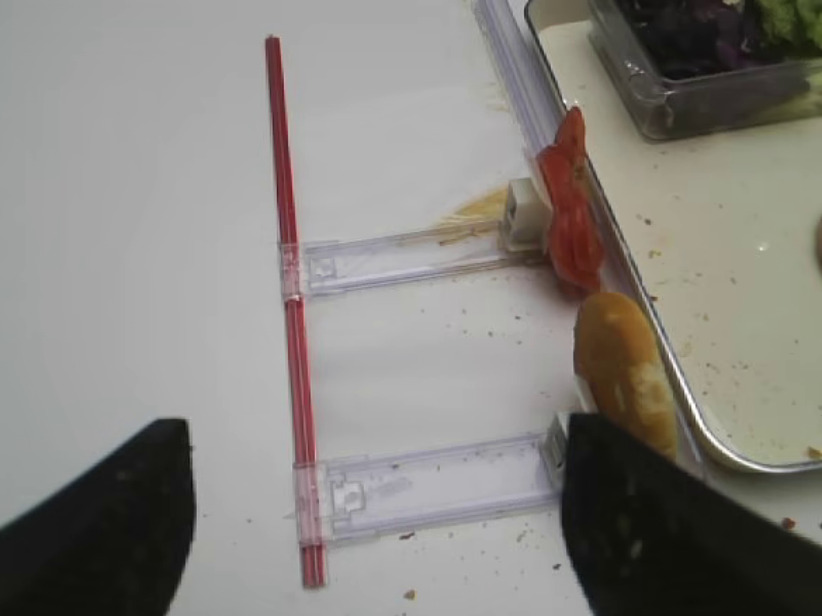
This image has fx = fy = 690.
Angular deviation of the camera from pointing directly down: 33 deg
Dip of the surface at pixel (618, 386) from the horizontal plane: 83 deg
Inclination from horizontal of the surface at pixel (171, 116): 0 deg
